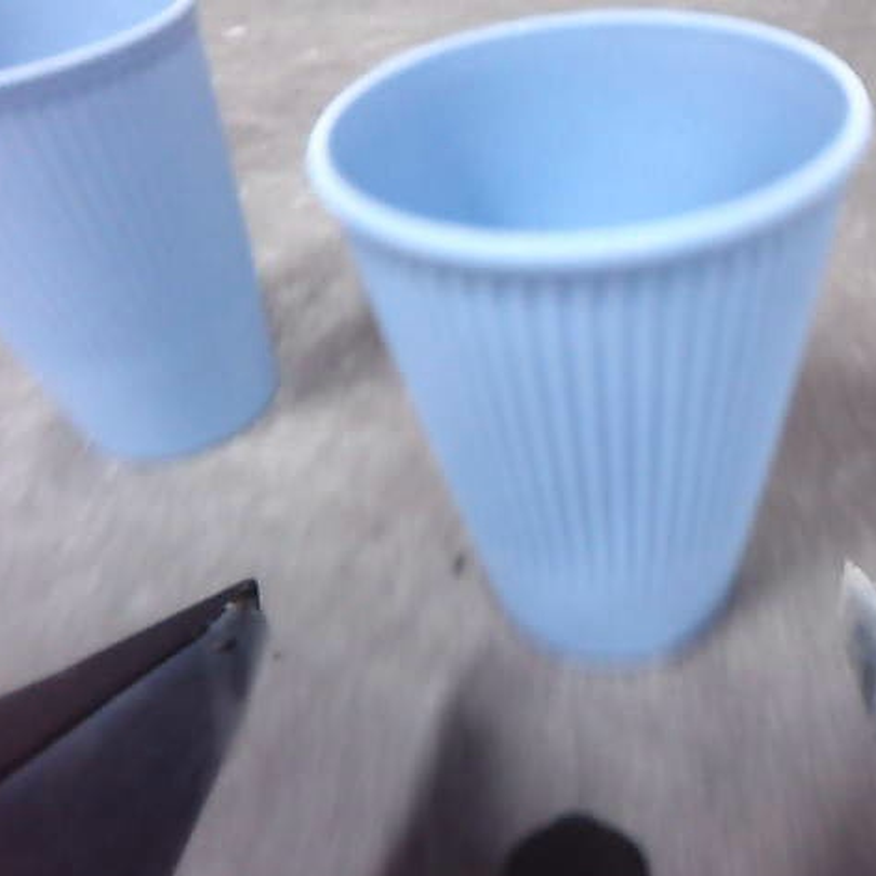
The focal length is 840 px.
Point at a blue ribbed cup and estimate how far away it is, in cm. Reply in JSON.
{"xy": [583, 203], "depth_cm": 17.4}
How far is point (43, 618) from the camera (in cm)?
20.1
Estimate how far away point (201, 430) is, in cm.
23.6
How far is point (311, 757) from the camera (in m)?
0.17
